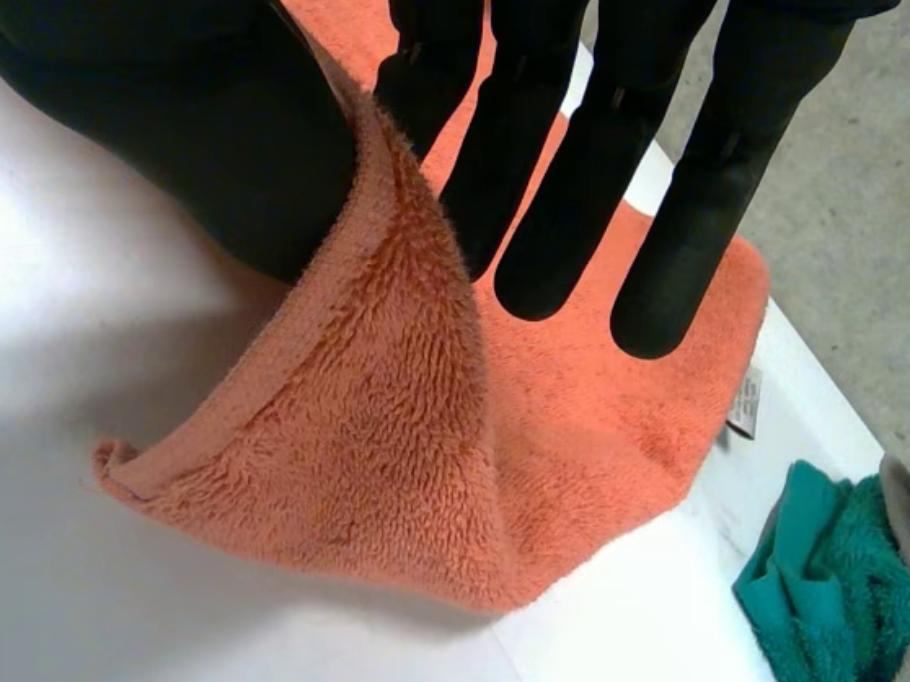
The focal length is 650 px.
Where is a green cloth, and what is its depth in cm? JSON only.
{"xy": [824, 591], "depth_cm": 24.8}
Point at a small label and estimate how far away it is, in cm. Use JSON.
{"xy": [741, 425], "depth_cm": 36.1}
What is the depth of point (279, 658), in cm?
13.7
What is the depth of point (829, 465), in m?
0.443
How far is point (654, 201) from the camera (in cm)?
52.2
